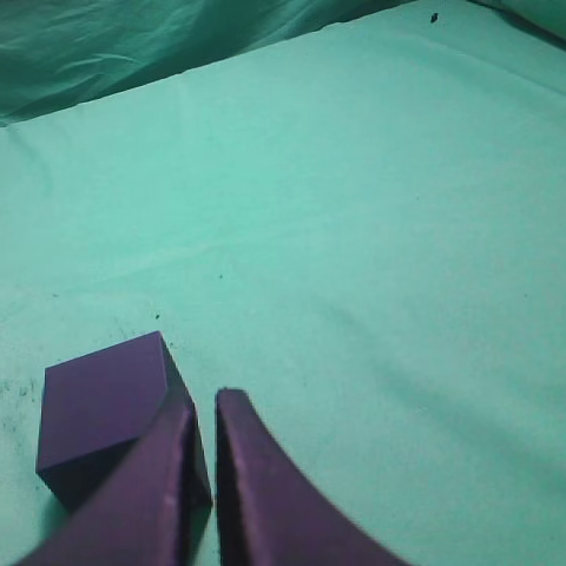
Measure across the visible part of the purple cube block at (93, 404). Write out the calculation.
Physical span ≈ 6.8 cm
Edge pixels: (37, 464), (160, 336)
Span in pixels = sqrt((160 - 37)^2 + (464 - 336)^2) = 178 px
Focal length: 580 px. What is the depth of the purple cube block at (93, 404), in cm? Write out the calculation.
Distance = focal length * physical span / span in pixels = 580 * 6.8 / 178 = 22.2 cm
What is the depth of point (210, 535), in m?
0.228
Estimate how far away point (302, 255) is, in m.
0.344
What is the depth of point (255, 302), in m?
0.323
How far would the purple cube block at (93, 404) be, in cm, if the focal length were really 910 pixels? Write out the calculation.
Distance = focal length * physical span / span in pixels = 910 * 6.8 / 178 = 34.8 cm
